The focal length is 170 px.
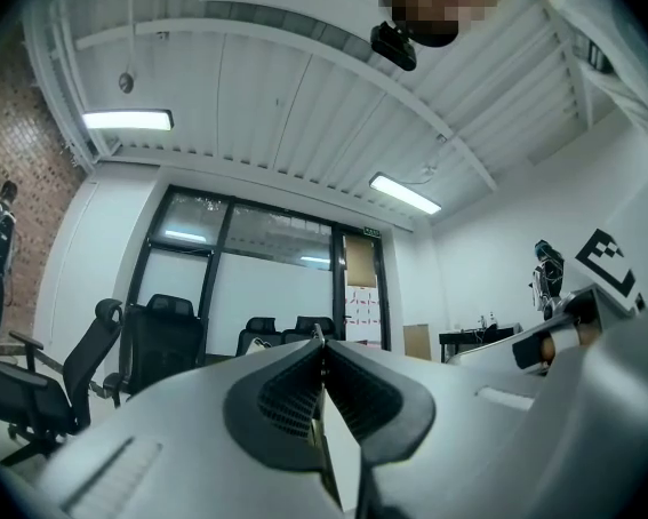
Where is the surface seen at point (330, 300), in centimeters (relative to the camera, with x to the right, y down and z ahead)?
(9.3, 55.3, 230.2)

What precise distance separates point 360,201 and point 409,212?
979 millimetres

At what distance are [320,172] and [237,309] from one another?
77.18 inches

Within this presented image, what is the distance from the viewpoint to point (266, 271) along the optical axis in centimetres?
205.4

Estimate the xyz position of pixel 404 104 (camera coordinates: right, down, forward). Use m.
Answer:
(0.759, -1.452, 1.199)

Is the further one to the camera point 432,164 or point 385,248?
point 385,248

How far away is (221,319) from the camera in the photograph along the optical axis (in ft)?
5.410

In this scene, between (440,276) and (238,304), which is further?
(440,276)

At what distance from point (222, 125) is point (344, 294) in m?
2.556

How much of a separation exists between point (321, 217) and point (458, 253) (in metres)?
2.285

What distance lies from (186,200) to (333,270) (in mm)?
2239

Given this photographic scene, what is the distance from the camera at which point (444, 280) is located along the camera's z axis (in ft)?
8.271

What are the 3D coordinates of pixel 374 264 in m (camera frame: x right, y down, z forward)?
(0.835, 0.087, 2.797)

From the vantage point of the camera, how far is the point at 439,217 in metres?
2.702

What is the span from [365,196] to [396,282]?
1418 millimetres

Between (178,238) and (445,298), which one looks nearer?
(178,238)

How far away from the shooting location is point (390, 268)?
2.695 metres

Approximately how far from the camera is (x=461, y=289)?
2.232 m

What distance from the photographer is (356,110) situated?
1319mm

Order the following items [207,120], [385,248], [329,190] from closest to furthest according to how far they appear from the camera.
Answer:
[207,120] < [329,190] < [385,248]

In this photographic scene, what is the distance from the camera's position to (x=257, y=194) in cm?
213.3

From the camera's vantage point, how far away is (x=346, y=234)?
276.3 centimetres

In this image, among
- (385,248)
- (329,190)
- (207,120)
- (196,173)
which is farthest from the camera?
(385,248)
